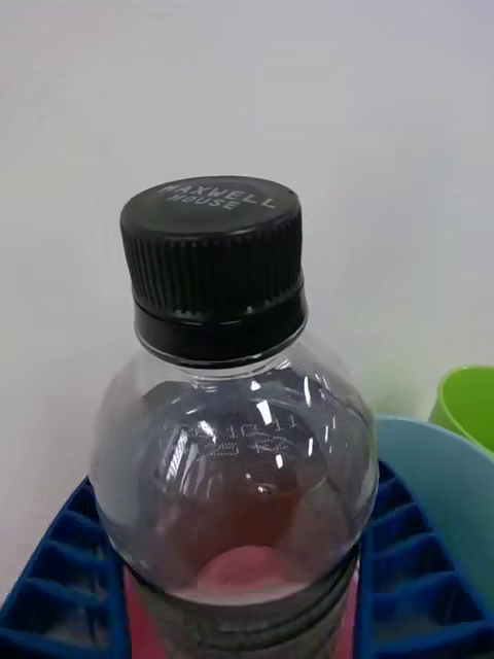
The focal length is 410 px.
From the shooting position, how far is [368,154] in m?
0.30

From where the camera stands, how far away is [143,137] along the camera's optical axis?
0.23 meters

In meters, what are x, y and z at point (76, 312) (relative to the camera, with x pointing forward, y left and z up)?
(0.239, 0.100, 0.011)

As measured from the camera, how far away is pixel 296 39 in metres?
0.24

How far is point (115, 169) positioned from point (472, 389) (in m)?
0.42

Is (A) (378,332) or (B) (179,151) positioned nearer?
(B) (179,151)

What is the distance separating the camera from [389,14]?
0.26 meters

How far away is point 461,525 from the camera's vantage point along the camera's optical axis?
35.3 cm

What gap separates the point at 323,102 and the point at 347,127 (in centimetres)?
2.7

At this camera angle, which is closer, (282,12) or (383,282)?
(282,12)

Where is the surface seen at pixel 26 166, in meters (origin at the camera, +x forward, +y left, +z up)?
(0.209, 0.114, 0.086)

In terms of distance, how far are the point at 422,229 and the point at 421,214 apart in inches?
0.54

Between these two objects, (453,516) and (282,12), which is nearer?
(282,12)

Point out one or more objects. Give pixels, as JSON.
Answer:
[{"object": "bottle", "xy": [232, 412]}]

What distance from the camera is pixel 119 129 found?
8.65 inches

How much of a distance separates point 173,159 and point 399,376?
32.1 centimetres

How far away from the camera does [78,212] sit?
0.22 metres

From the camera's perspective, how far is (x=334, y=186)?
0.971 feet
